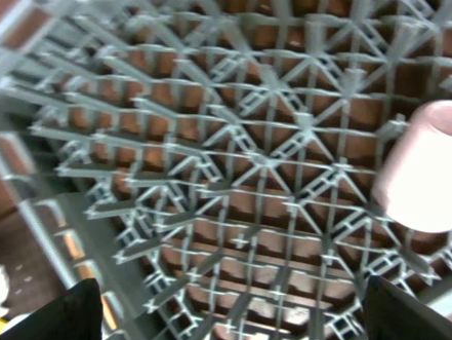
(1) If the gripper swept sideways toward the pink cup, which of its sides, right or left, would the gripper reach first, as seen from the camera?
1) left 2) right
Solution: 1
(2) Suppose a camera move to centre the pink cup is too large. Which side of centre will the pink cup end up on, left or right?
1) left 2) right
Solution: 1
